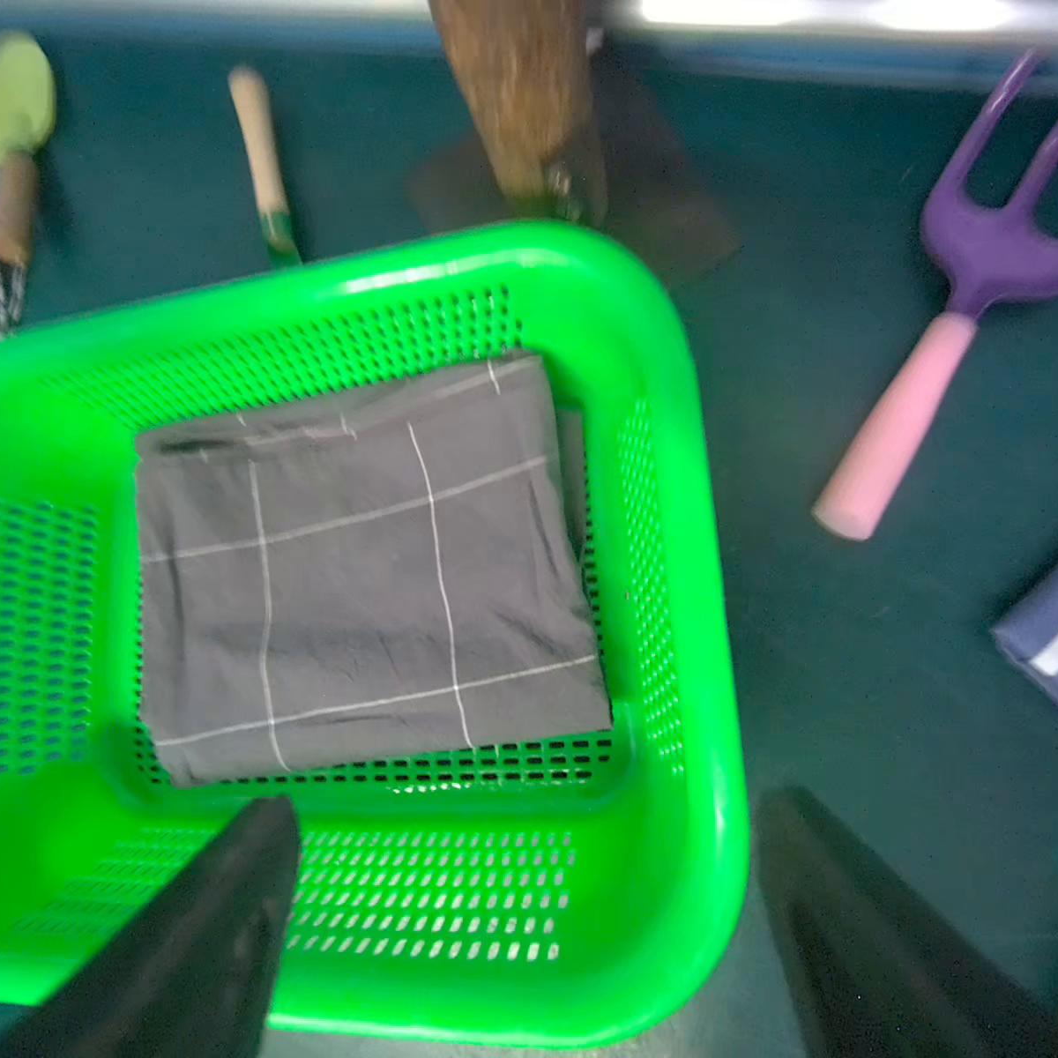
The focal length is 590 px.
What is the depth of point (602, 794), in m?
0.272
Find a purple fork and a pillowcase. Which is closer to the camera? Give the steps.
Purple fork: pixel (998, 249), depth: about 26.1 cm
Pillowcase: pixel (368, 566), depth: about 30.0 cm
Comparison: 26.1 < 30.0
Answer: purple fork
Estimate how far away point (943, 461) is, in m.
0.265
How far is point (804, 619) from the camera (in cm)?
27.1
